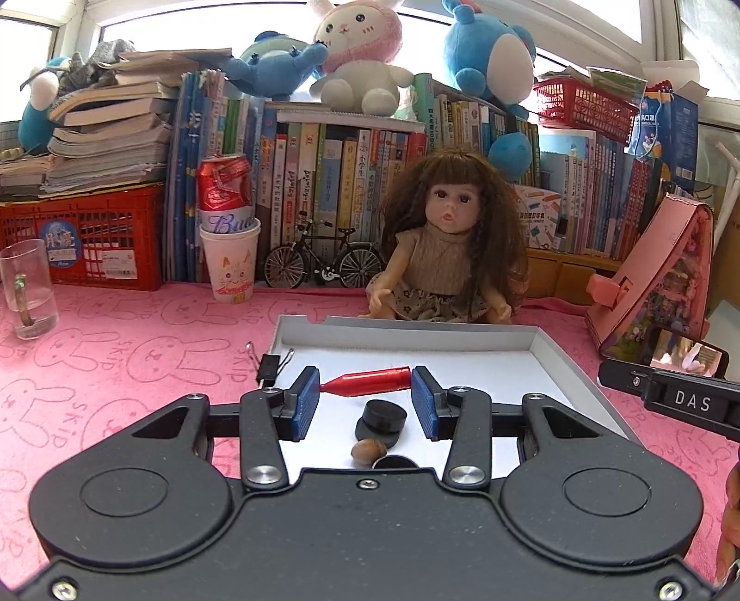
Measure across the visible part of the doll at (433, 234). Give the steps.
True size: about 18.5 cm
Edges: (382, 232), (523, 239)
Size in pixels = sqrt((523 - 382)^2 + (239 - 232)^2) = 141 px
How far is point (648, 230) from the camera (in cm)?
38.8
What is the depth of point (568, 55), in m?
0.54
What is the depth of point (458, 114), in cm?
48.5
